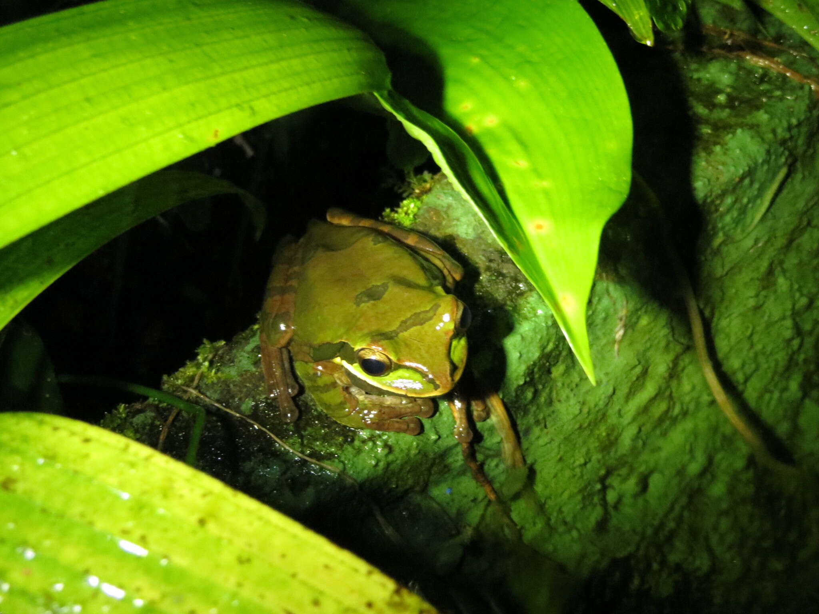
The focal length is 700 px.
Q1. How far does the camera sit from the green tree frog at <368, 327>, in cm?
A1. Estimated at 10.3 centimetres.

Q2. How far into the scene is the spot at <746, 215>, counting from the camera, in cm?
A2. Looks like 12.6 centimetres.

Q3. Checking: how far is the spot at <38, 173> from my camera right now, in cm?
A3. I'd say 5.6 centimetres.

Q4. what depth is the spot at <320, 79> at
(Unit: cm)
A4. The camera is 6.6 centimetres from the spot at <320, 79>.

Q5. What's the camera's distance to the spot at <732, 38>, in cm?
A5. 13.3 centimetres from the camera.

Q6. What is the distance between the green tree frog at <368, 327> and the spot at <320, 79>, measured point to point, in cm?
A6. ~4.4 centimetres

